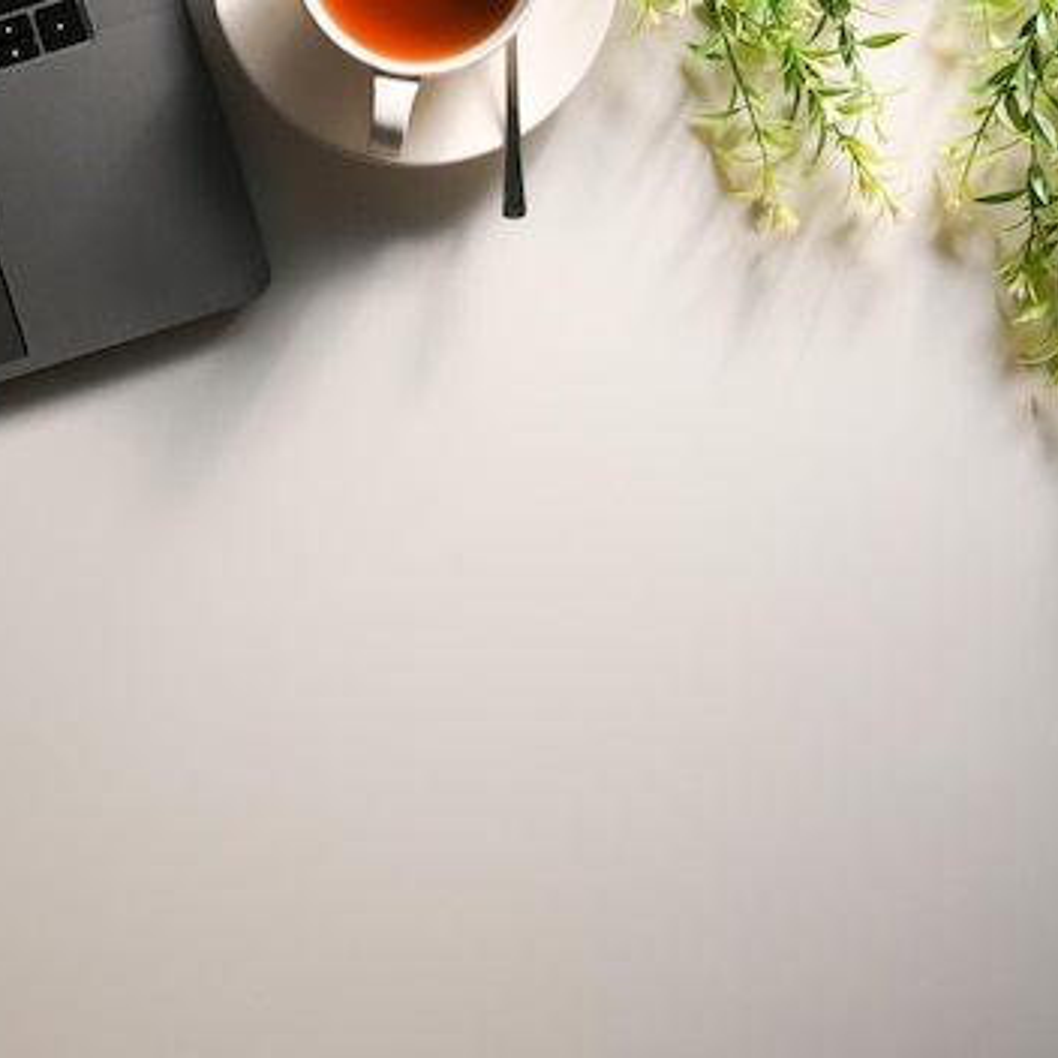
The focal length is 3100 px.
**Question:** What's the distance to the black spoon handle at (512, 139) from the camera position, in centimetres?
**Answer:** around 110.2cm

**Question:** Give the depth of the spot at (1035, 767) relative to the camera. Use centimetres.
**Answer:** around 117.3cm

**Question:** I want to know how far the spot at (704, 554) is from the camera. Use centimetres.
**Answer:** around 116.2cm

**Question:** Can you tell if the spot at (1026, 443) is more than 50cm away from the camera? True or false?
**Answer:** true

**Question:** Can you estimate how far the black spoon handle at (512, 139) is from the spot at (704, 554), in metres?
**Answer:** around 0.177m

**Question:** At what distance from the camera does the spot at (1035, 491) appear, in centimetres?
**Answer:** around 116.9cm

